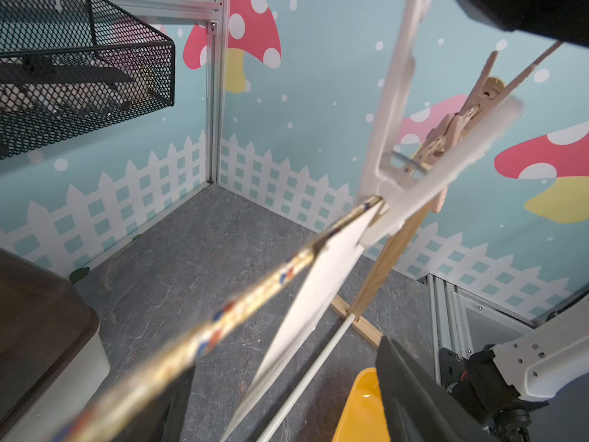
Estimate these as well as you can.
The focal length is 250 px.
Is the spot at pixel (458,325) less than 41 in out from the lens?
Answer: yes
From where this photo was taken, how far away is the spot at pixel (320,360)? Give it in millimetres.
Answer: ~461 mm
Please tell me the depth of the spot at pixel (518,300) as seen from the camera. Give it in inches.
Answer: ~26.3 in
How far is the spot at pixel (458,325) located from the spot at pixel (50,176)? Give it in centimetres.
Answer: ~87.5 cm
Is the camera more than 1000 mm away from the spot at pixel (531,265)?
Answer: no
